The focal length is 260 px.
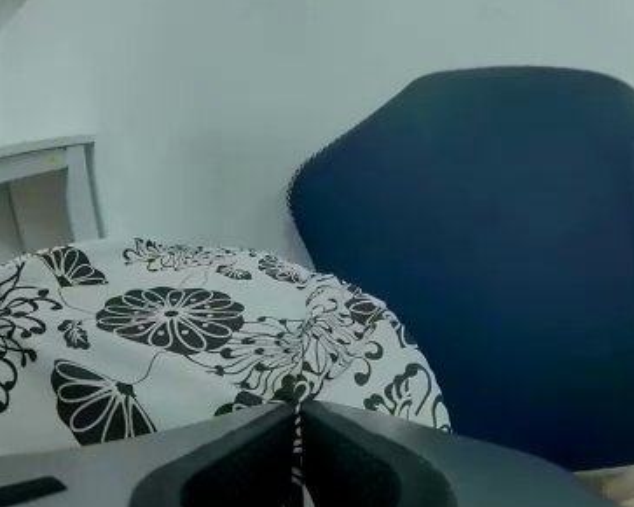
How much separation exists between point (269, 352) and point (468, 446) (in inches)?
3.99

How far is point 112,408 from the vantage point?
9.8 centimetres

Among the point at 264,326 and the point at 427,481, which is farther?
the point at 264,326

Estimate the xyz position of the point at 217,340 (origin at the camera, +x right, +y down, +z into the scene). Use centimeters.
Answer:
(-5.6, 4.9, 13.8)

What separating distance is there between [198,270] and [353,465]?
175 millimetres

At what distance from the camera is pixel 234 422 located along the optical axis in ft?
0.258

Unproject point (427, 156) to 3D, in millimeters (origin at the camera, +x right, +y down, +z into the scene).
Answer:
(127, -113, 288)

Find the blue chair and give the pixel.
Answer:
(516,264)

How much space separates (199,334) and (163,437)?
0.263ft

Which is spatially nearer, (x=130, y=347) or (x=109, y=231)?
(x=130, y=347)

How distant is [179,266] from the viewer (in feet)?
0.656

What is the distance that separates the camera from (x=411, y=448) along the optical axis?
63 mm

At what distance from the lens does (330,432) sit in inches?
3.07

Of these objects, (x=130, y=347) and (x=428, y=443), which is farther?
(x=130, y=347)

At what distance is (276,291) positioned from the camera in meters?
0.179

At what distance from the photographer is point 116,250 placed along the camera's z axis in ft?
0.666

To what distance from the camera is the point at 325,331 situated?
14.0cm

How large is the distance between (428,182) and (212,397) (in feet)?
0.973
